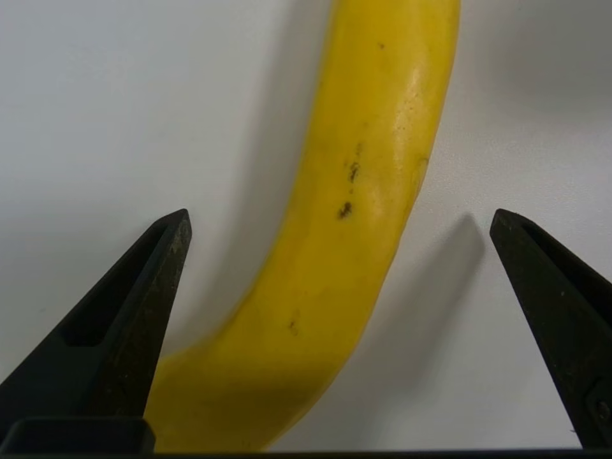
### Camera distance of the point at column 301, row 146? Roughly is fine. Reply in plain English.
That's 0.14 m.

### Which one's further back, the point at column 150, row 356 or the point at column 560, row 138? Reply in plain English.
My answer is the point at column 560, row 138.

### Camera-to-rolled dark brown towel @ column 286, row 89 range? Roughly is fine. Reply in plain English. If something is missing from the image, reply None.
None

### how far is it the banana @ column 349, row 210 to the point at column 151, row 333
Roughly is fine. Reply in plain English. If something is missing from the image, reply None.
Approximately 0.05 m.

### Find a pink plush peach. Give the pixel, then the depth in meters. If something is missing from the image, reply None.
None

